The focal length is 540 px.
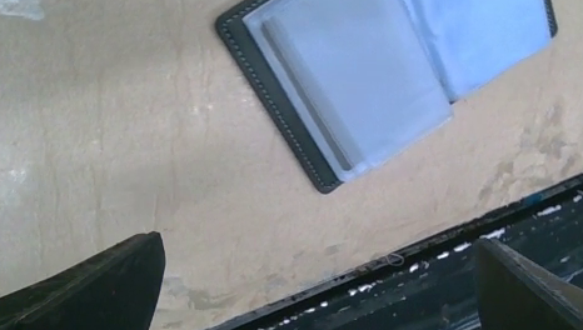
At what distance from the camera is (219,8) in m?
0.228

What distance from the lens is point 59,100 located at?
22.4 cm

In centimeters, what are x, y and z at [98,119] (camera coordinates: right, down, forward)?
(-7.9, -1.9, 23.1)

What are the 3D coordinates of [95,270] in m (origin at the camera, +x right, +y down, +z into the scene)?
(-0.040, 0.022, 0.115)

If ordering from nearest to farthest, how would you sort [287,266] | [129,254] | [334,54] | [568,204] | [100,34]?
[129,254], [100,34], [334,54], [287,266], [568,204]

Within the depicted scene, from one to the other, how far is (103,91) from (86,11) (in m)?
0.032

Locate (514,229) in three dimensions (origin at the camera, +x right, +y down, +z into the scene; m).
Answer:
(0.144, 0.042, 0.335)

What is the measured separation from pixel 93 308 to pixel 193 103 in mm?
143

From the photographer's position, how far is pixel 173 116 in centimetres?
24.1

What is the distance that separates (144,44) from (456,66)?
0.484 ft

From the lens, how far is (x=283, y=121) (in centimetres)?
25.2

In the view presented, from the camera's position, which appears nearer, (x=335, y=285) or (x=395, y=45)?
(x=395, y=45)

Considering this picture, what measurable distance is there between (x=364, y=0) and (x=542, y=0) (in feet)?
0.323

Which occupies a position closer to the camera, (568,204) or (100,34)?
(100,34)

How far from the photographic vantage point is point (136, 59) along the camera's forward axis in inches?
8.91

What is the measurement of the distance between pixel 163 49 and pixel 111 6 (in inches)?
0.98

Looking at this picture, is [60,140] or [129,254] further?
[60,140]

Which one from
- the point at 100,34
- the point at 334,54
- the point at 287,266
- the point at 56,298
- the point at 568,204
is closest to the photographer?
the point at 56,298

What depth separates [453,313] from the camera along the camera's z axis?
345mm

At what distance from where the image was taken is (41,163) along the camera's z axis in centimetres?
23.1

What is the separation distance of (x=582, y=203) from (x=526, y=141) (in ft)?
0.246

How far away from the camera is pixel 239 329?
0.297m

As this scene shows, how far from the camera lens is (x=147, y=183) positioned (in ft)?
0.817
